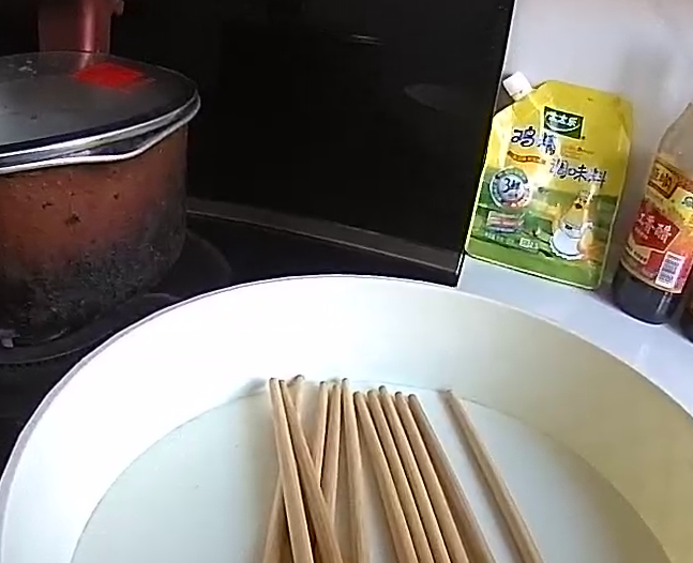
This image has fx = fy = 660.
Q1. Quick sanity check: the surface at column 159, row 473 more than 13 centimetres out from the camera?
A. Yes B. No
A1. A. Yes

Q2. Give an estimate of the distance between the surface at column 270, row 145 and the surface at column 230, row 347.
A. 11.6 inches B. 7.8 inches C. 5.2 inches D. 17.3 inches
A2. A. 11.6 inches

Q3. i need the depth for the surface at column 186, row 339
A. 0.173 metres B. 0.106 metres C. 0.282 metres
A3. C. 0.282 metres

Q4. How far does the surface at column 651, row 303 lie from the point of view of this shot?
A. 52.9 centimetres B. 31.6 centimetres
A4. A. 52.9 centimetres

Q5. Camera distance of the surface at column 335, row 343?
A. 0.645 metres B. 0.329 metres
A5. B. 0.329 metres

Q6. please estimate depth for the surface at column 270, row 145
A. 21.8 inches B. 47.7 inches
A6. A. 21.8 inches

